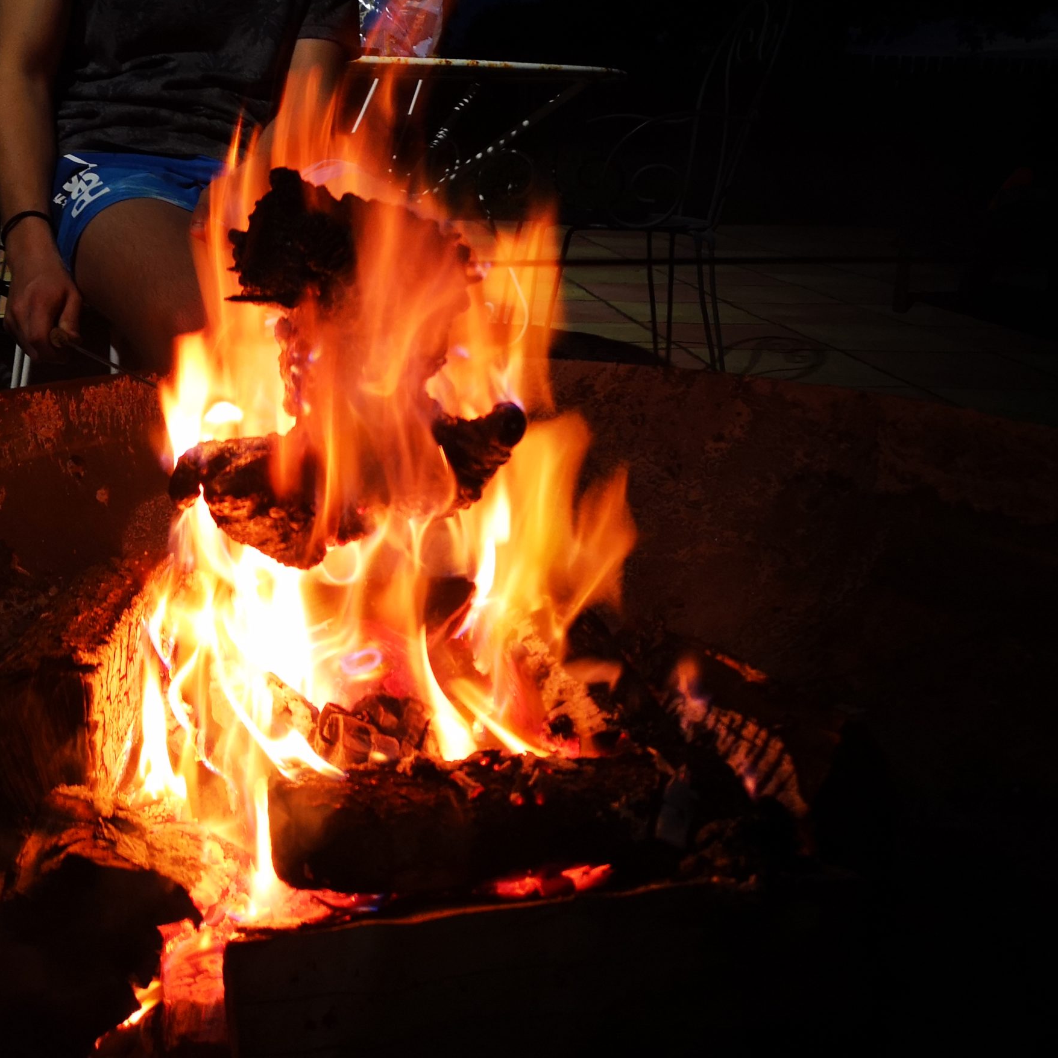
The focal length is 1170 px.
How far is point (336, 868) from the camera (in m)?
0.818
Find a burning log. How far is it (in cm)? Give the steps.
Pixel: (466, 819)
Opposite edges: (272, 838), (670, 800)
Apparent size = √((670 − 272)² + (838 − 800)²) = 400 px
Real size ≈ 28.0 cm
Distance from the camera = focal length × real size ÷ apparent size = 1170 × 28.0 ÷ 400 = 81.9 cm
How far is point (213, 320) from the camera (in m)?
1.119
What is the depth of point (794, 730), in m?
0.885
